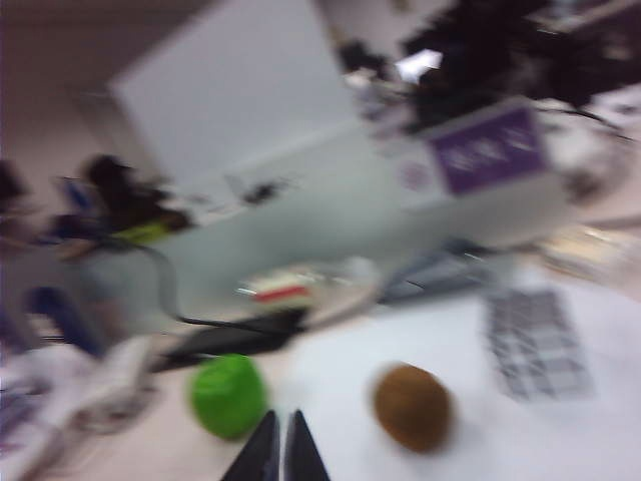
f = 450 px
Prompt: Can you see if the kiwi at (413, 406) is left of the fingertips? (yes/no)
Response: No.

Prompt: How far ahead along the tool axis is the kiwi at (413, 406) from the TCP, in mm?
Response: 161 mm.

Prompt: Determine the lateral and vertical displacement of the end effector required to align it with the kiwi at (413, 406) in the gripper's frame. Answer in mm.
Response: Right 69 mm, down 198 mm.

